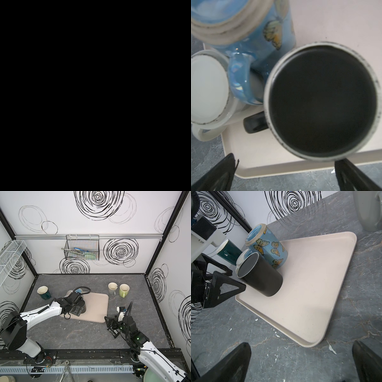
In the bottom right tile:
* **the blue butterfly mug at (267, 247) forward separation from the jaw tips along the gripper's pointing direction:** 0.27 m
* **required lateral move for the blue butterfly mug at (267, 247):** Left
